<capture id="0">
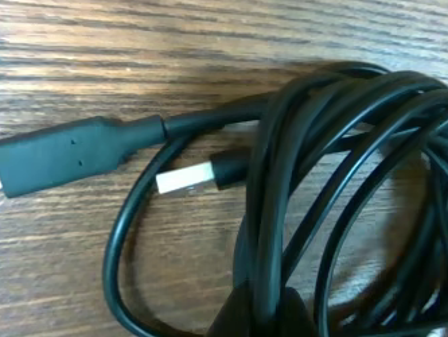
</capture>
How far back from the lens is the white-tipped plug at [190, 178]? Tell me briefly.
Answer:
Approximately 4.2 in.
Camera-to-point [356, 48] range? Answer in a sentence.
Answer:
It's roughly 4.7 in from the lens.
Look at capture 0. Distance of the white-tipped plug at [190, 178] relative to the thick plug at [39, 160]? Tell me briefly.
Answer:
roughly 1.3 in
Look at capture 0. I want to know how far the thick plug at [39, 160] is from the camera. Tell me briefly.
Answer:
Estimated at 3.7 in.
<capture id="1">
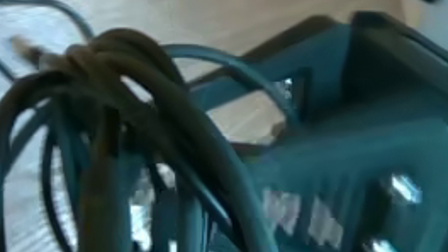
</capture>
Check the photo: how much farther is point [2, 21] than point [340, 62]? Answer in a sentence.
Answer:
That's about 4.2 in.
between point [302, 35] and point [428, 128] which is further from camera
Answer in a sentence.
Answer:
I think point [302, 35].
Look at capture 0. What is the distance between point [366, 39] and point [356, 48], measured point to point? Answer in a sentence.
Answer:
I get 0.2 in.
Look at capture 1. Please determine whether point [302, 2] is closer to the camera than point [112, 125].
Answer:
no
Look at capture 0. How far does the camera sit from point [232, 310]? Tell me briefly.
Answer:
3.2 in or so.
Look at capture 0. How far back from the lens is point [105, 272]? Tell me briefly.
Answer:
Roughly 4.1 in.
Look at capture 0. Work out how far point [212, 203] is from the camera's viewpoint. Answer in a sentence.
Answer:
It's 4.5 in away.
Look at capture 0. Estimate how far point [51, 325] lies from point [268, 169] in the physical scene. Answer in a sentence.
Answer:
It comes to 2.4 in.
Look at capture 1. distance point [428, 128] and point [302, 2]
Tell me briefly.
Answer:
Roughly 17.3 in.
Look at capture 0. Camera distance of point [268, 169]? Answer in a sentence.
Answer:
That's 3.8 in.
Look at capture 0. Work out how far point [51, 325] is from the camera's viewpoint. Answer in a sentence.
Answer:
I'd estimate 4.2 in.
